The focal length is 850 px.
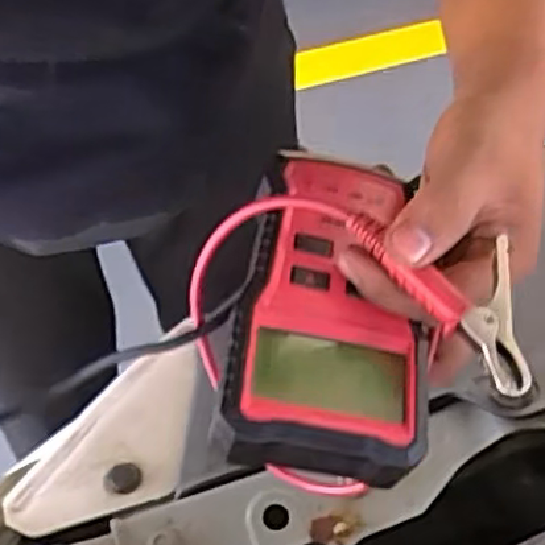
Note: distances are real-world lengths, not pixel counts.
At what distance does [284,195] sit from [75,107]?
17.1 centimetres

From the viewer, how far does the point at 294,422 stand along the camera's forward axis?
1.044ft

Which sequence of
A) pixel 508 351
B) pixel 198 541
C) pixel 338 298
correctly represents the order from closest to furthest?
pixel 508 351
pixel 338 298
pixel 198 541

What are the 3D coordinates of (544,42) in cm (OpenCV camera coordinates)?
(12.6, -10.7, 38.7)

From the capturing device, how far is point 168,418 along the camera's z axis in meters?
0.513

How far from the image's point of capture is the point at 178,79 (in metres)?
0.510

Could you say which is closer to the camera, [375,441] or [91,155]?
[375,441]

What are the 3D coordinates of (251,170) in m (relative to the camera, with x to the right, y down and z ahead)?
(-0.015, -0.077, 0.643)

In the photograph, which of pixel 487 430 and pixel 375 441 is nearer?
pixel 375 441

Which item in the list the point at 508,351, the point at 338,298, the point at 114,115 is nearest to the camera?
the point at 508,351

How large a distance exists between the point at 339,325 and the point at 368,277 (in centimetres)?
3.1

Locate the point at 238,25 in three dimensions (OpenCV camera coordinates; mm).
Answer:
(-21, -152, 529)

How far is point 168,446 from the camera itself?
0.500m

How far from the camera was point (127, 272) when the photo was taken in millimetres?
818

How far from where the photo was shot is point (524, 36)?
0.388 m

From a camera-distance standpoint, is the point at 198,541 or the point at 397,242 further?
the point at 198,541

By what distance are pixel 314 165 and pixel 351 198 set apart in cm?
2.3

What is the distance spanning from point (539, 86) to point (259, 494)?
0.258 metres

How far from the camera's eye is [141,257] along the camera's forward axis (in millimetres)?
785

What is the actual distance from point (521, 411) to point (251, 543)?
0.558 feet

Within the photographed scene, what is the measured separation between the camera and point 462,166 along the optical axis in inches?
13.49

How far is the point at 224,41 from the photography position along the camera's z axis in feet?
1.718

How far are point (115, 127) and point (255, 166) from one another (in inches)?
6.31
